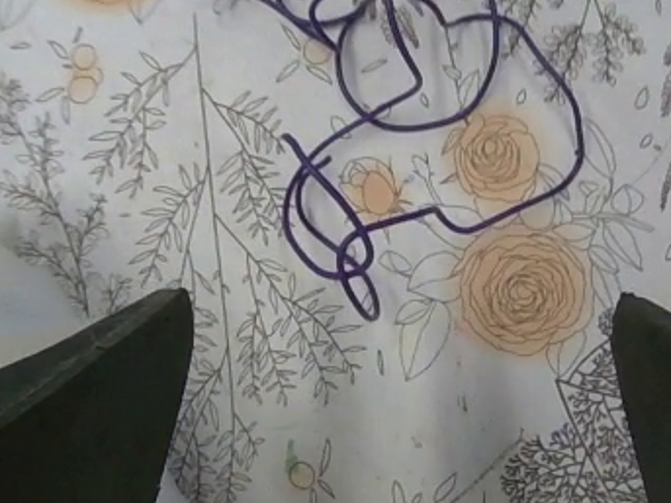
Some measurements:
closer one (the surface at (x=218, y=288), the surface at (x=2, y=415)): the surface at (x=2, y=415)
the surface at (x=235, y=130) camera distance: 24cm
camera range to the surface at (x=403, y=91): 24cm
distance between the surface at (x=235, y=130) and the surface at (x=73, y=212): 6cm
the surface at (x=429, y=177) depth estimate: 23cm
depth reading for the surface at (x=73, y=212): 25cm
